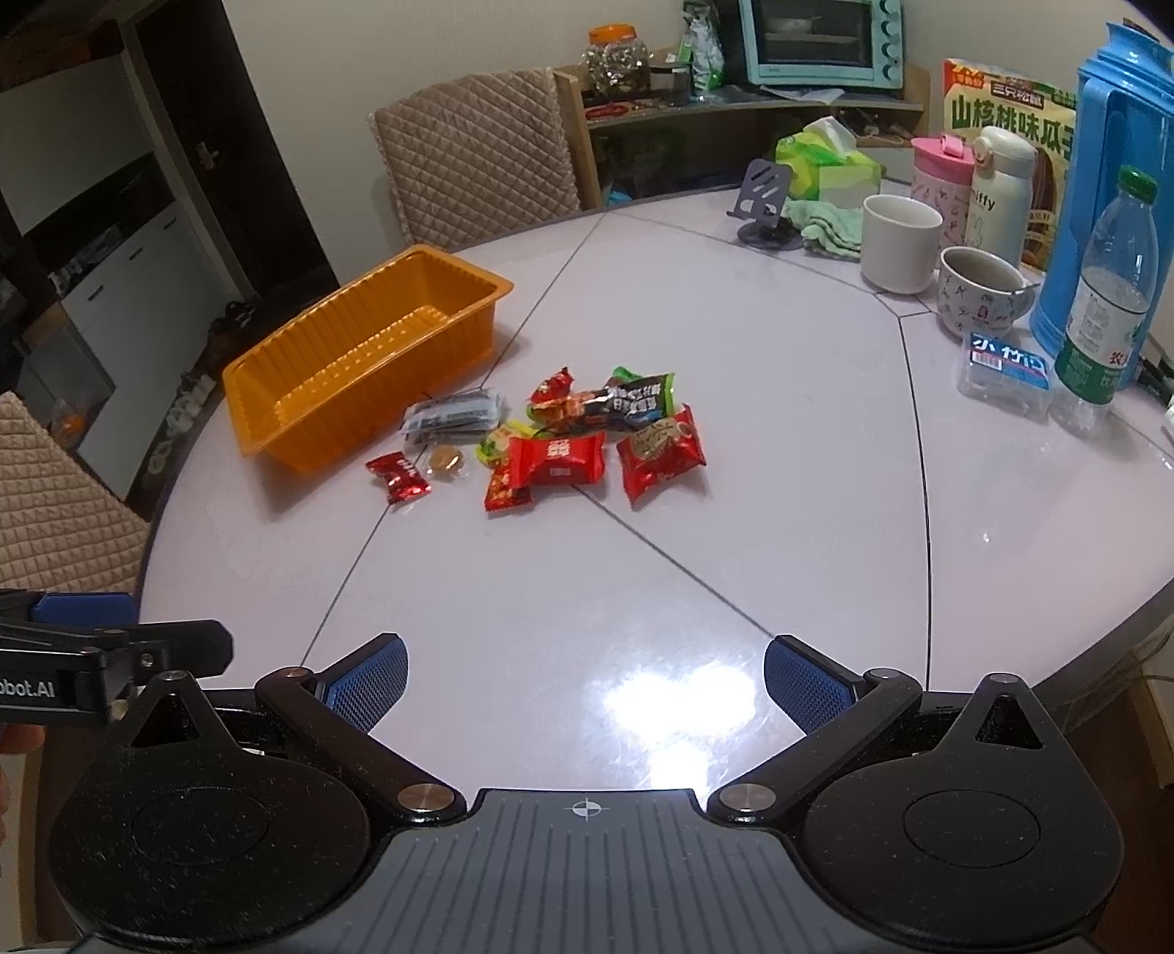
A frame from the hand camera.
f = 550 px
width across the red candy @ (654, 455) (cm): 3.7
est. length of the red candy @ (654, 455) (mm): 57
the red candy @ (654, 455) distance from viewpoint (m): 0.348
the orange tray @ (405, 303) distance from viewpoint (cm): 58.1
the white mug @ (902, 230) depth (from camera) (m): 0.401
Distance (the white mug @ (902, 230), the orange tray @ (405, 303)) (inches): 21.1
